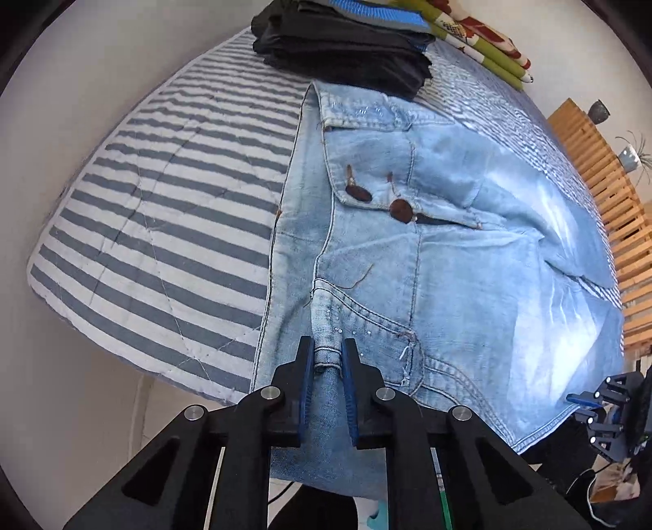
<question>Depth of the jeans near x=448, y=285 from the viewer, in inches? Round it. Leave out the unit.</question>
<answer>8</answer>
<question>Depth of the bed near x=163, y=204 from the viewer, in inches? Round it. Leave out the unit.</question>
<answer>7</answer>
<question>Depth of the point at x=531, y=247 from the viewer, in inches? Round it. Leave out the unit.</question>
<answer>10</answer>
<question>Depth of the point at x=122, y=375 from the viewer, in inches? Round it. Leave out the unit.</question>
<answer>20</answer>
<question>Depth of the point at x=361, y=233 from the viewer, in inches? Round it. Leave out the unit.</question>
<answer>8</answer>
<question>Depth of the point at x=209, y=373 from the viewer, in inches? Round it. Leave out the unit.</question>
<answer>6</answer>
